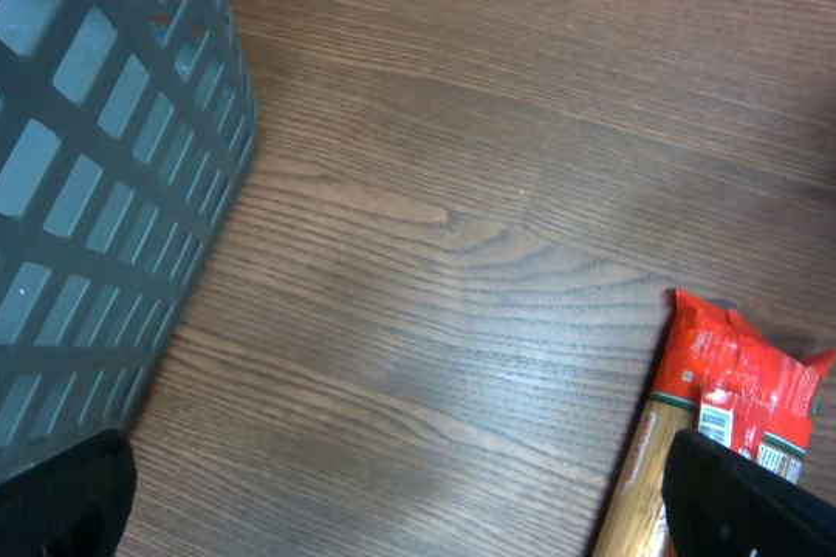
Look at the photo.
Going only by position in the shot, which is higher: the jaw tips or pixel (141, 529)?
the jaw tips
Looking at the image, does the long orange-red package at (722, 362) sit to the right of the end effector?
yes
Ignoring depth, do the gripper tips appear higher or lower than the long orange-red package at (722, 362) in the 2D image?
lower
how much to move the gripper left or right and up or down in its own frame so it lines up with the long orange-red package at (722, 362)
right 18.1 centimeters, down 8.8 centimeters
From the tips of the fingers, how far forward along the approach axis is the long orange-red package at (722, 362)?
15.5 centimeters
